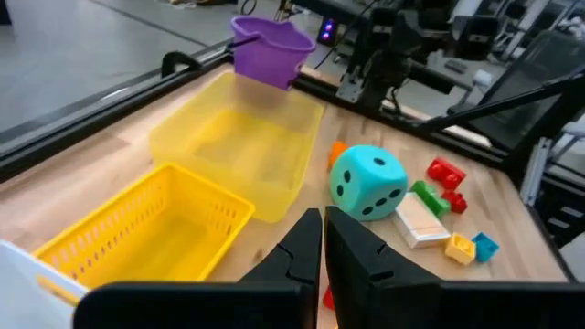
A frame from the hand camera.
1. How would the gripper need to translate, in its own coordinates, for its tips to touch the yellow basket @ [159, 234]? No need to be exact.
left by 6 inches / down by 5 inches / forward by 7 inches
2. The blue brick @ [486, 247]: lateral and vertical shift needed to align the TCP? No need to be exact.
right by 11 inches / down by 8 inches
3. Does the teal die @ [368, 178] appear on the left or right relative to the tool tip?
right
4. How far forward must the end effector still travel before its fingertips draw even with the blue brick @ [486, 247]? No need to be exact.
10 inches
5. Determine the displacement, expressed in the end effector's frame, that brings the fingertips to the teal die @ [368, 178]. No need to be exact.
right by 3 inches / down by 3 inches / forward by 10 inches
